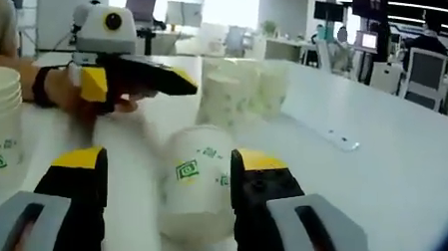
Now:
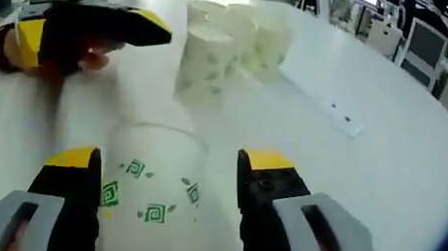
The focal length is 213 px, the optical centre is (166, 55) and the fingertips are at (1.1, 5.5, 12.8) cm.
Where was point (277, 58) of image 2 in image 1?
[279, 99]
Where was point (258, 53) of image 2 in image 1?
[262, 95]
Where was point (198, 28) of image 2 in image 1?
[213, 74]
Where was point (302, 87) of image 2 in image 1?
[302, 120]
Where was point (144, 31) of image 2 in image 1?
[174, 84]
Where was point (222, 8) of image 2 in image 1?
[230, 63]
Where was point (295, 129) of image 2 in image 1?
[297, 150]
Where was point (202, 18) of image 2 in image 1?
[215, 69]
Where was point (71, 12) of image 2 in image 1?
[115, 64]
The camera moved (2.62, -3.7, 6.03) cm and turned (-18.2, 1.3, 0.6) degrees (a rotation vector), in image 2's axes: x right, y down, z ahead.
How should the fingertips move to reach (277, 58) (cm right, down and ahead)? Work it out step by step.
Match in image 1: (279, 99)
Lens distortion: too large to triangulate
Depth by eye ~ 28.4 cm
Right of the camera ~ 16.5 cm
Down from the camera ~ 0.5 cm
From the fingertips = (right, down, depth) - fingertips = (16.5, 0.5, 28.4) - (1.1, 5.5, 12.8) = (15.4, -5.0, 15.6) cm
Would closing now pinch that exact spot? no
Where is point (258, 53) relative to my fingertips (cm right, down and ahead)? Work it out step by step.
Match in image 1: (262, 95)
Lens distortion: too large to triangulate
Depth by eye ~ 29.2 cm
Right of the camera ~ 13.6 cm
Down from the camera ~ -0.3 cm
From the fingertips = (right, down, depth) - fingertips = (13.6, -0.3, 29.2) - (1.1, 5.5, 12.8) = (12.5, -5.8, 16.4) cm
Would closing now pinch that exact spot? no
